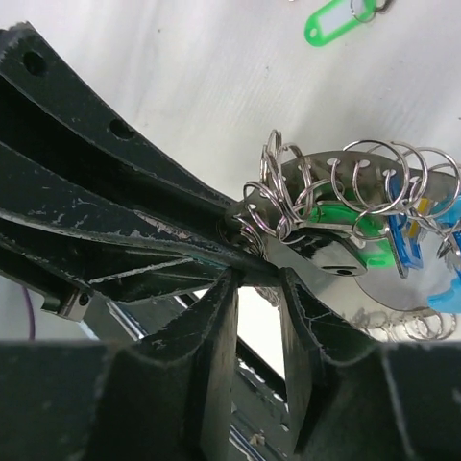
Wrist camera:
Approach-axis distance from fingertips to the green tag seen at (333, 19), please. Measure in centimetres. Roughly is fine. 17 cm.
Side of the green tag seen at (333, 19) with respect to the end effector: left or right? Right.
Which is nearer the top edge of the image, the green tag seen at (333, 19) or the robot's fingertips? The green tag seen at (333, 19).
